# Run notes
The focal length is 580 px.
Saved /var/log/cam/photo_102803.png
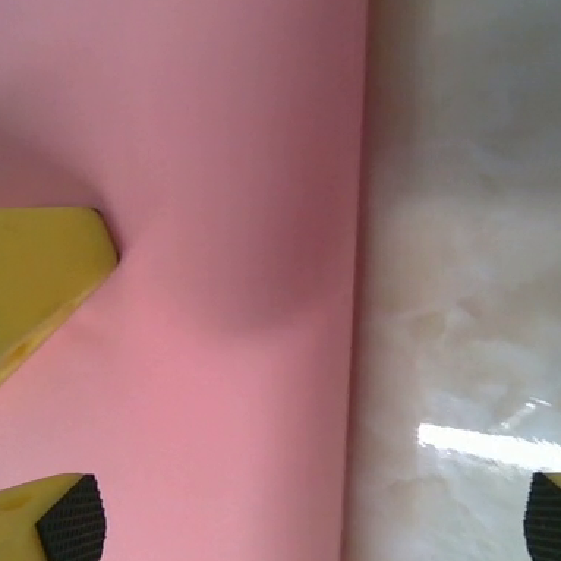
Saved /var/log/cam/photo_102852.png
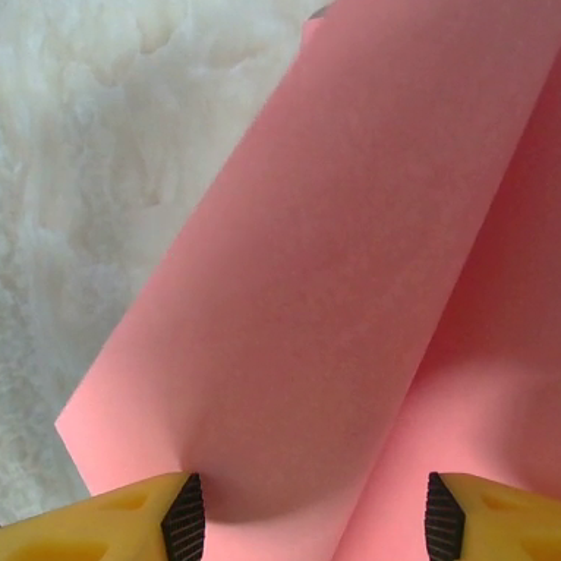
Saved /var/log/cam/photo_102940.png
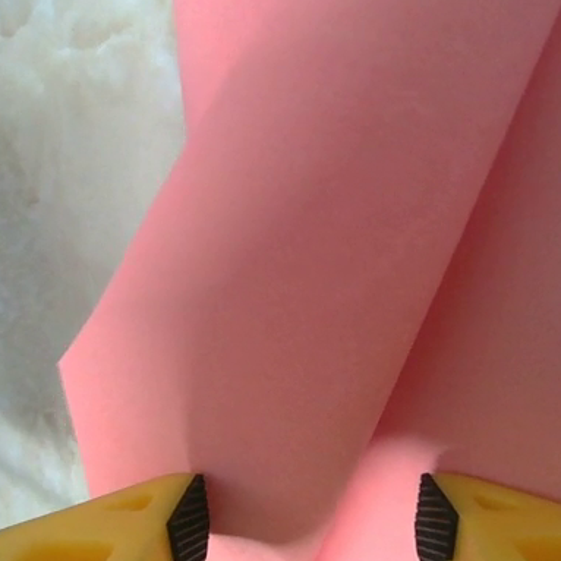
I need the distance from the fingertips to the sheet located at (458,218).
Roughly 0.050 m.
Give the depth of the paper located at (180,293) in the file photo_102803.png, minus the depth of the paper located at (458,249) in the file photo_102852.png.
0.039 m.
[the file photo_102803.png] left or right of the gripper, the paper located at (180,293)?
Left.
